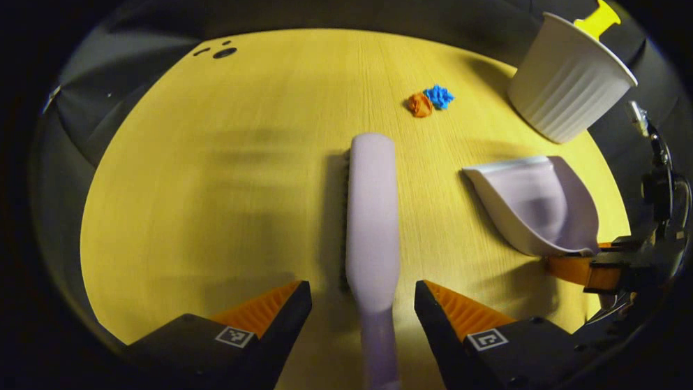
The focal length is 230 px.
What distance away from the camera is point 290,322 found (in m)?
0.099

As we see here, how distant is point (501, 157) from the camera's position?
240 mm

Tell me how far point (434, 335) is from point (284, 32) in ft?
1.999

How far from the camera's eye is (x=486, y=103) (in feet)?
0.969

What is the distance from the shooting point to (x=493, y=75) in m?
0.357

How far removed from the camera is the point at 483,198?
7.83 inches

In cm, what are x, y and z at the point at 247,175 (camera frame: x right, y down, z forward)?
(-9.8, -2.1, 20.5)

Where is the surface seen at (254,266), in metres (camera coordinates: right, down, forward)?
(-0.077, 0.068, 0.166)

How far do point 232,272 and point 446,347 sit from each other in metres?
0.167

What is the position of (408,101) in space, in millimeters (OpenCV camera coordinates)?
(83, -143, 269)

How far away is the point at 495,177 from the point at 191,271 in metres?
0.326

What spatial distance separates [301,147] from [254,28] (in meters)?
0.474

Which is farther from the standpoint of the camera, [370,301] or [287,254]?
[287,254]

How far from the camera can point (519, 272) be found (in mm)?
170

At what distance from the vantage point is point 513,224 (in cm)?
16.3

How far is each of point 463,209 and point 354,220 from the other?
0.417 ft

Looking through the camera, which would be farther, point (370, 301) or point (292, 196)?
point (292, 196)

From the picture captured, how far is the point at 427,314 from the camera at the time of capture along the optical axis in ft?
0.350

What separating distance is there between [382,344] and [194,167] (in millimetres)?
252

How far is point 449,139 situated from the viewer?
24.5 centimetres
